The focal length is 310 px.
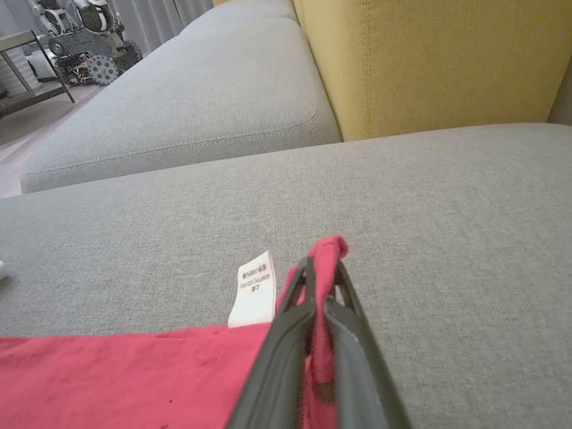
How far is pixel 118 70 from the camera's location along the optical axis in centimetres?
252.4

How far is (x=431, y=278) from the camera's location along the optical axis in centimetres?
17.2

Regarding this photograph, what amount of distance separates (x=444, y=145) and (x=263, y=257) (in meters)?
0.23

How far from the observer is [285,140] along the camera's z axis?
0.52 m

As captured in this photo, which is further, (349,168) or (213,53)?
(213,53)

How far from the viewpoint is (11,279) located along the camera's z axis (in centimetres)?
23.6

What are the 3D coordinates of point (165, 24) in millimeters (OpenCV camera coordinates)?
(-1136, -1807, 3174)

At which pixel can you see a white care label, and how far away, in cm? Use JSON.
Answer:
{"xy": [253, 290], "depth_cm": 18.1}

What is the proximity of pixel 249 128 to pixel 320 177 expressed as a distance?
0.892 ft

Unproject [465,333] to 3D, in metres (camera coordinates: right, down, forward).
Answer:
(0.091, 0.060, 0.142)

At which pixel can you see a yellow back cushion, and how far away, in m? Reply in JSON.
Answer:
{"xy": [434, 54], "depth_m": 0.387}

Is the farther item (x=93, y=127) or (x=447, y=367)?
(x=93, y=127)

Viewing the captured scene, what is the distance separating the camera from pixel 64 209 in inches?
12.37

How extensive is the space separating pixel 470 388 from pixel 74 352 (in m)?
0.20

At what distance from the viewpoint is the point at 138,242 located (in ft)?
0.80

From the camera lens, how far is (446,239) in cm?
19.4

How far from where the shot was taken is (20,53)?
276.0 centimetres

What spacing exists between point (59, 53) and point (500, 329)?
3301mm

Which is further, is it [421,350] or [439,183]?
[439,183]
